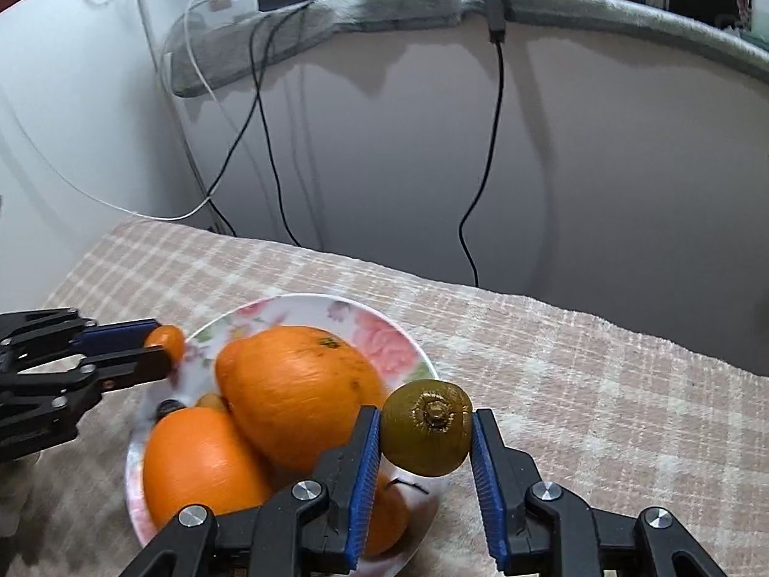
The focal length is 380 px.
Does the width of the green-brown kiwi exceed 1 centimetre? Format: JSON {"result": true}
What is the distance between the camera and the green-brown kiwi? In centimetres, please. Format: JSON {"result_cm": 10.4}
